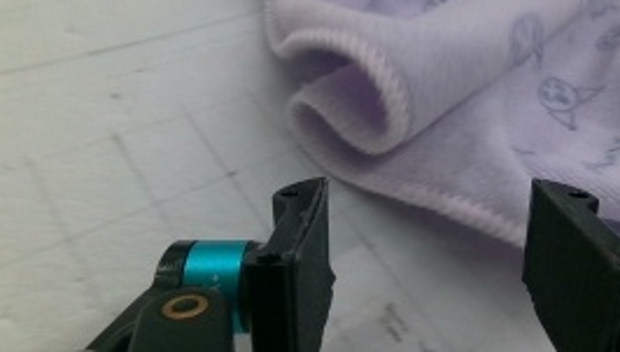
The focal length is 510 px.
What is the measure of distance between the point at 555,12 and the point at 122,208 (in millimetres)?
144

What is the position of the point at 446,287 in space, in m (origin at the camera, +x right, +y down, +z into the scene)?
(0.035, 0.029, 0.125)

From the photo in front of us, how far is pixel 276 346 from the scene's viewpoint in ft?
0.238

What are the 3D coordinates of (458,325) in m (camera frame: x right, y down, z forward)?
(0.036, 0.037, 0.119)

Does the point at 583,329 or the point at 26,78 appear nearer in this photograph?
the point at 583,329

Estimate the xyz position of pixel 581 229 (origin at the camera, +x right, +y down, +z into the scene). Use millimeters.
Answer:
(43, 8, 74)

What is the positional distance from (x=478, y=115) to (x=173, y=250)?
8.9 cm

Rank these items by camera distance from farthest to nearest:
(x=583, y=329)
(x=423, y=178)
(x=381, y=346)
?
1. (x=423, y=178)
2. (x=381, y=346)
3. (x=583, y=329)

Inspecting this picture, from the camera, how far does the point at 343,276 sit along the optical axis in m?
0.123

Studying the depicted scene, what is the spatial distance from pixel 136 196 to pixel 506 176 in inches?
3.54

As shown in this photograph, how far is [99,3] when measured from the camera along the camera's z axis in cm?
17.1

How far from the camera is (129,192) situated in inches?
5.07

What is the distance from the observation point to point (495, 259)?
0.434 ft

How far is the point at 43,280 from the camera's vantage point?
0.112m

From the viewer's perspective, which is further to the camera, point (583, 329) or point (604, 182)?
point (604, 182)

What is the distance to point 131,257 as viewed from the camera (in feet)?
0.389

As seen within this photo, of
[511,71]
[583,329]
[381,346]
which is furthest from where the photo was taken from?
[511,71]

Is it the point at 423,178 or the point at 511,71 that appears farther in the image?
the point at 511,71

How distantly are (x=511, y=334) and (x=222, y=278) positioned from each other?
7.9 cm

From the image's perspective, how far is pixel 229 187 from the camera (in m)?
0.134

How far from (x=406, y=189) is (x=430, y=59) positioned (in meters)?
0.036

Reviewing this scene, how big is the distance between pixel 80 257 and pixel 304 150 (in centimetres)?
6.2

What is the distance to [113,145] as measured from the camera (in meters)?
0.137
